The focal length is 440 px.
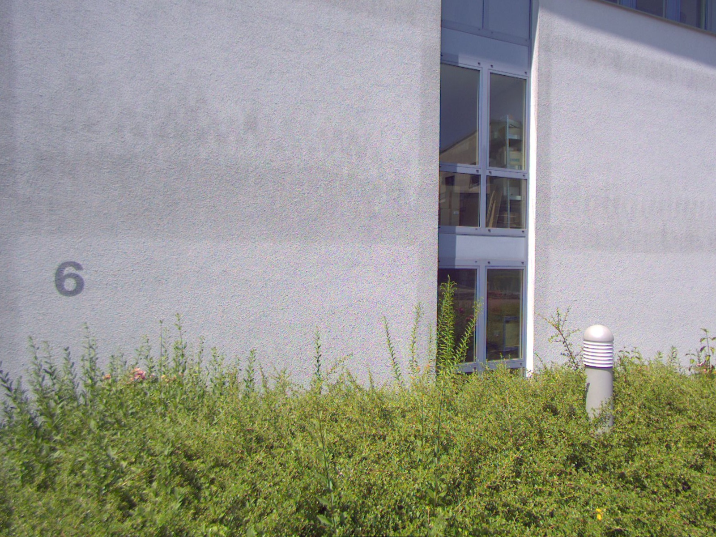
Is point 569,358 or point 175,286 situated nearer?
point 175,286

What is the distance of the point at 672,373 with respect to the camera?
877 centimetres

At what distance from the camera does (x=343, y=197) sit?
21.1 feet

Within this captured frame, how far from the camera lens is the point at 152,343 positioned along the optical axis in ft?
18.6

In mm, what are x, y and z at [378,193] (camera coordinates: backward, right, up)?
(-6593, 320, 1072)

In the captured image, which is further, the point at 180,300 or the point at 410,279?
the point at 410,279

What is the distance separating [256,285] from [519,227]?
458cm

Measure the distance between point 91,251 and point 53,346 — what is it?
3.73ft

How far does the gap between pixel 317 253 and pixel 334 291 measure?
1.90 ft

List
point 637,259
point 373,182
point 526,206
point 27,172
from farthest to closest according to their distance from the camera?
point 637,259, point 526,206, point 373,182, point 27,172

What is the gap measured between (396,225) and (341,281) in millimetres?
1188

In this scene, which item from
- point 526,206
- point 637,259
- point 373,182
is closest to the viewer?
point 373,182

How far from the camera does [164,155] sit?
18.6 ft

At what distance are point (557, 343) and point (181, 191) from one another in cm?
658

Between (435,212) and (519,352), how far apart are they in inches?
112

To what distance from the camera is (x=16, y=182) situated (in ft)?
17.0

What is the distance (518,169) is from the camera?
767 centimetres

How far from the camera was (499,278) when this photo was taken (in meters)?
8.47

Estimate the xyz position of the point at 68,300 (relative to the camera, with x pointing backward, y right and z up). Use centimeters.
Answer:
(-539, -340, -36)

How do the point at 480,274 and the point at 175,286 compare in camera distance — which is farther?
the point at 480,274

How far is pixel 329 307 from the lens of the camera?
640 cm

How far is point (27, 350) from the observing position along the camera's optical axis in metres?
5.26

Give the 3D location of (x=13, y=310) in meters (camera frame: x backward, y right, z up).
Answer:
(-5.23, -3.91, -0.46)
